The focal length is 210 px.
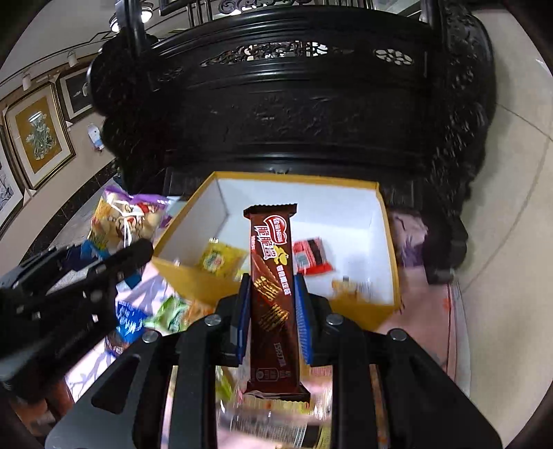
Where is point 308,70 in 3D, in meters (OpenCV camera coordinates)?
(0.059, -0.268, 0.292)

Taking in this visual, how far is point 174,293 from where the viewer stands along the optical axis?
0.352 m

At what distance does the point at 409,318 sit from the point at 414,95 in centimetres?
38.7

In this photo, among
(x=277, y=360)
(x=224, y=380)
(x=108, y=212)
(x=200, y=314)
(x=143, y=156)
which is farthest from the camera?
(x=143, y=156)

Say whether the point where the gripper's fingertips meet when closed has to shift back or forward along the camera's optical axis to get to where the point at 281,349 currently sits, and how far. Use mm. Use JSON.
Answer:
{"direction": "back", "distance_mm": 37}

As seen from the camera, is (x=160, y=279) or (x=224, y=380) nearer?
(x=224, y=380)

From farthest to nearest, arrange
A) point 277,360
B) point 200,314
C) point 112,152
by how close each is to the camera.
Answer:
point 112,152 → point 200,314 → point 277,360

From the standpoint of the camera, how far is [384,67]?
0.820ft

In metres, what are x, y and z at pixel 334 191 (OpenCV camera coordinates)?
(0.108, -0.062, 0.371)

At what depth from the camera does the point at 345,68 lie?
0.273 meters

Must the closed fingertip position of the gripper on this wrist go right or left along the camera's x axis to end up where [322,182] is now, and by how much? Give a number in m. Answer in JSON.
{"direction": "right", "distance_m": 0.084}

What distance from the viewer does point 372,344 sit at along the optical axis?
0.063 metres

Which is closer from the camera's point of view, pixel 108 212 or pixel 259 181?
pixel 108 212

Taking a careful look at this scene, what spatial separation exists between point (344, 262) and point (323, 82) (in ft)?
1.067

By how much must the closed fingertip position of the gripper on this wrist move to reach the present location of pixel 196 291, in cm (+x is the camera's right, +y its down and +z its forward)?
(-11.2, 5.7, 15.0)

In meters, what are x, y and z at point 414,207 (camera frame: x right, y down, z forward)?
(0.291, -0.039, 0.373)

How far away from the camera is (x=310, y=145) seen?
1.289 feet

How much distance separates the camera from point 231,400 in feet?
0.638

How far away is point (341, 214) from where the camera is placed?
1.313 ft

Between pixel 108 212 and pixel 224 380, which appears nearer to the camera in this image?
pixel 108 212

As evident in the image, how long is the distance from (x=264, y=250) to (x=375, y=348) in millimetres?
79

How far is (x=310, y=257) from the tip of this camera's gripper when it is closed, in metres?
0.239

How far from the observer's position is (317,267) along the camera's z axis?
0.352 meters

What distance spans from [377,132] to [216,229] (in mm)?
384

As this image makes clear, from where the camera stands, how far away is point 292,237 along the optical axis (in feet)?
1.389

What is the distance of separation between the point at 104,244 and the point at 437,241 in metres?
0.450

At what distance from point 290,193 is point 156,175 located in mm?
343
